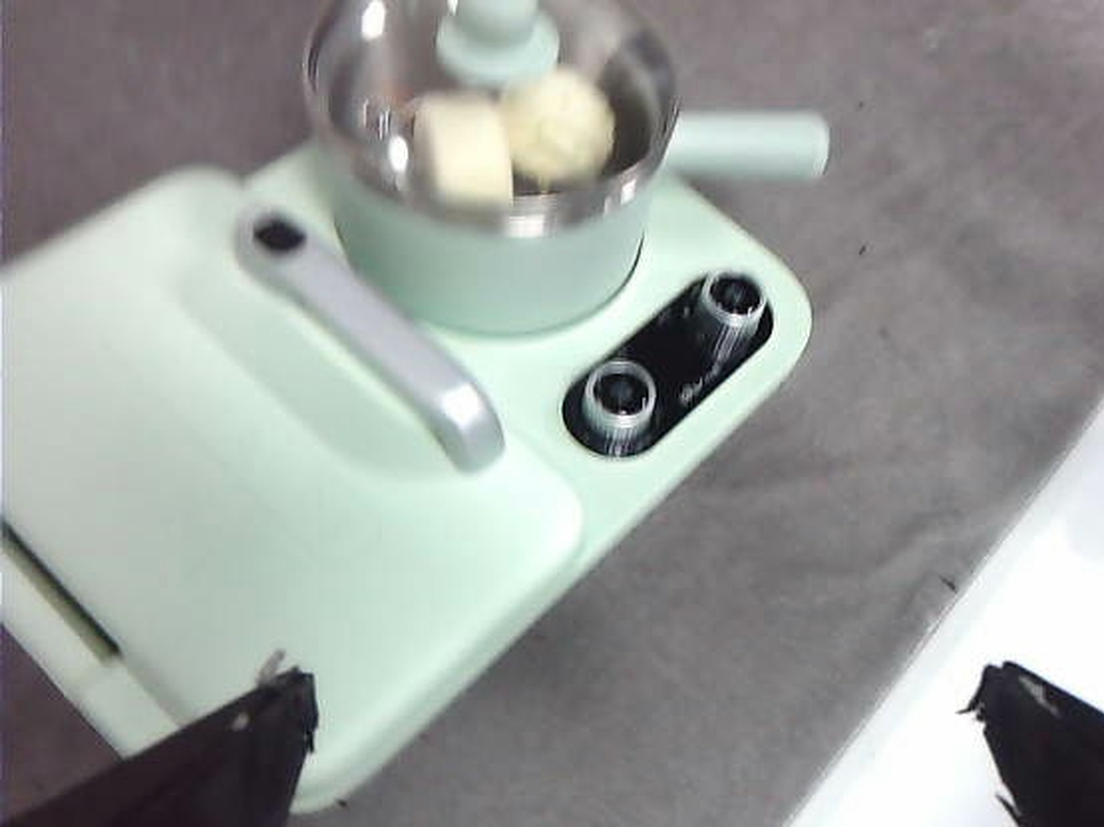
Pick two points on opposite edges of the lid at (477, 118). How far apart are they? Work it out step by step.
Real span ≈ 14.9 cm
Edge pixels: (313, 118), (673, 118)
Apparent span = 673 - 313 = 360 px
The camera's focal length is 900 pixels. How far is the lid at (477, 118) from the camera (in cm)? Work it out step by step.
Distance = focal length * real span / apparent span = 900 * 14.9 / 360 = 37.2 cm
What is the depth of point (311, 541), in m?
0.35
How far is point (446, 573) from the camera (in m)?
0.35
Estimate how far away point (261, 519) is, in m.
0.35
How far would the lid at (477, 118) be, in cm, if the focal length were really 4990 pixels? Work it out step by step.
Distance = focal length * real span / apparent span = 4990 * 14.9 / 360 = 206.5 cm
